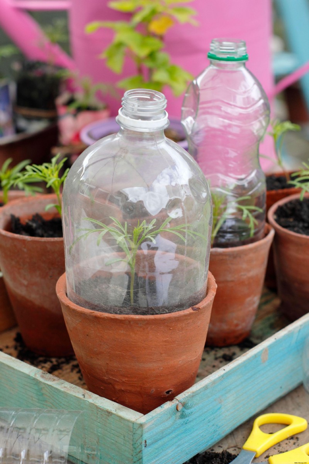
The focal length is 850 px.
Prompt: If I'm looking through this camera, how far away is the pot rim near (133, 317)? I need it in inches. Digits only.
Response: 23.7

Prompt: If I'm looking through this camera, how far away is the terracotta pot near (138, 350)? I need it in inches. Digits only.
Response: 24.2

Prompt: What's the camera's distance to the surface at (135, 157)? I need it in inches. Digits only.
Response: 25.2

